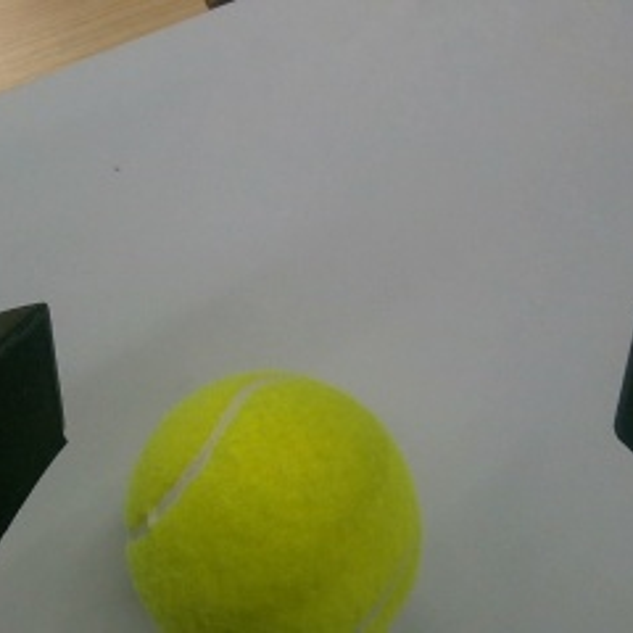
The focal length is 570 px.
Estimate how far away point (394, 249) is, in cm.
21.4
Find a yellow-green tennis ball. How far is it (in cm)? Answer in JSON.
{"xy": [275, 515], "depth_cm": 10.3}
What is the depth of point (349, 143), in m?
0.232
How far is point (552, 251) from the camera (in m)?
0.228
